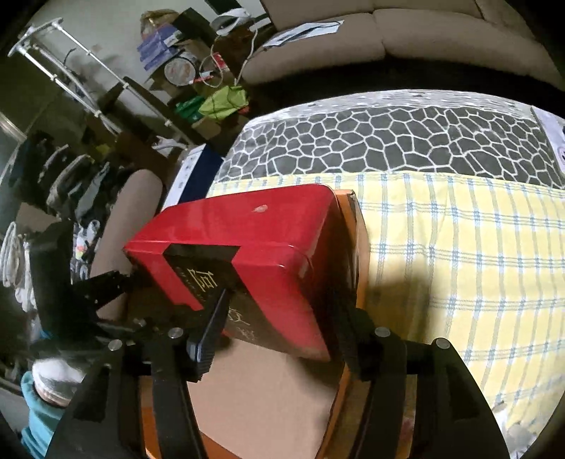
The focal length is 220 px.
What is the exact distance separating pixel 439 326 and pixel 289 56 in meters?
0.890

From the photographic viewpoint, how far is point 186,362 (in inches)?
2.56

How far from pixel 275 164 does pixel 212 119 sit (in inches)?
38.85

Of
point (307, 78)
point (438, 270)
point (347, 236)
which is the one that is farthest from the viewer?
point (307, 78)

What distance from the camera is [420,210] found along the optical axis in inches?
7.43

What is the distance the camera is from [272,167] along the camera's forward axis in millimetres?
330

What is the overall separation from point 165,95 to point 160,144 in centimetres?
61.5

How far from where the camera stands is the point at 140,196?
67.2 cm

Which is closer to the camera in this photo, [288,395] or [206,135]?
[288,395]

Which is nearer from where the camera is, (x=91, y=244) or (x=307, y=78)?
(x=91, y=244)

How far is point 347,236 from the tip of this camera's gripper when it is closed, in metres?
0.058

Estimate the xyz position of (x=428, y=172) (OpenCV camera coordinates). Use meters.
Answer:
(0.176, -0.073, 0.201)

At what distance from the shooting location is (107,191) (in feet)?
2.128

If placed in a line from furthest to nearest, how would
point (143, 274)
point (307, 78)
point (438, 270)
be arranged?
point (307, 78) > point (143, 274) > point (438, 270)

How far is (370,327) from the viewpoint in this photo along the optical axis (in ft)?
0.259

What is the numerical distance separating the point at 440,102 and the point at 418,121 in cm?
7.3

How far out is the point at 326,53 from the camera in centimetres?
54.8

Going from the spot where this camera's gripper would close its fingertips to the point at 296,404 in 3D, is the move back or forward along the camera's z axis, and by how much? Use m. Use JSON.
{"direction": "forward", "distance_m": 0.039}

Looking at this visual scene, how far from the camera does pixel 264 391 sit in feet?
0.621

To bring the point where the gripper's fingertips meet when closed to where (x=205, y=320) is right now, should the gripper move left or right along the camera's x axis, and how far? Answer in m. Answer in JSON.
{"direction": "left", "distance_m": 0.032}

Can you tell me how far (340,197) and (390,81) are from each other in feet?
2.590

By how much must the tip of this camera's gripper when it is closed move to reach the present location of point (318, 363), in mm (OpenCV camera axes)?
(38, 86, 50)

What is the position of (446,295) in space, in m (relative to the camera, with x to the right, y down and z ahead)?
(0.153, 0.055, 0.147)

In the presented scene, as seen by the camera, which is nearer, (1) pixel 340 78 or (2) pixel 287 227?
(2) pixel 287 227

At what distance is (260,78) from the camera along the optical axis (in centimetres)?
73.6

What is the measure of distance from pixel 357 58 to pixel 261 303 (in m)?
0.823

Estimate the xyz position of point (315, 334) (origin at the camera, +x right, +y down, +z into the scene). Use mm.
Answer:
(22, 56, 113)
